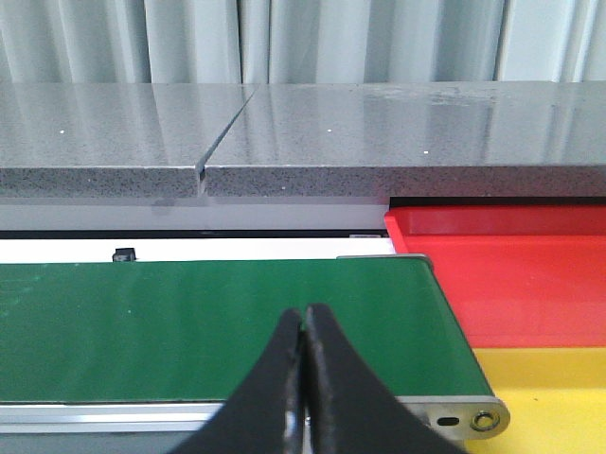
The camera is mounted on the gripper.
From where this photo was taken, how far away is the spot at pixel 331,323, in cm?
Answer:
Approximately 10.3 cm.
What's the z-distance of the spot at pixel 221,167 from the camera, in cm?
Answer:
Approximately 51.6 cm.
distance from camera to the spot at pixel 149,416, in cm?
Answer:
Approximately 24.6 cm.
